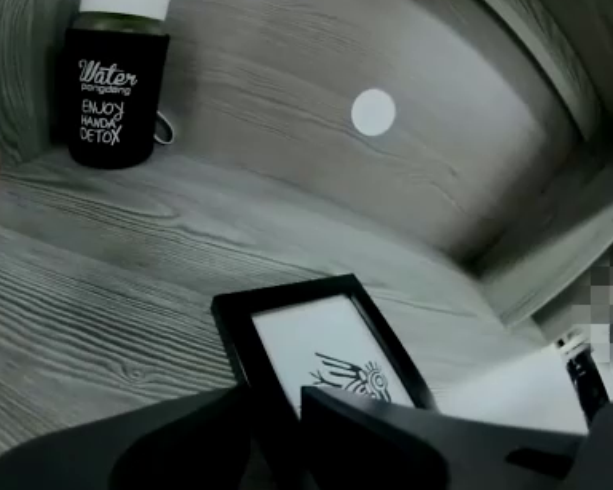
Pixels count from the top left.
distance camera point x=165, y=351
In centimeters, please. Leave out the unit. 9.5
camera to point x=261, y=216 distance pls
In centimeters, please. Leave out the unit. 21.2
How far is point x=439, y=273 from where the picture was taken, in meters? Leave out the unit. 0.306
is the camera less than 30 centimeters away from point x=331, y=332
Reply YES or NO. YES
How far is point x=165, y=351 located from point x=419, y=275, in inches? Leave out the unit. 10.4
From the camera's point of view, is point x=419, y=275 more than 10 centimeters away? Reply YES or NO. YES
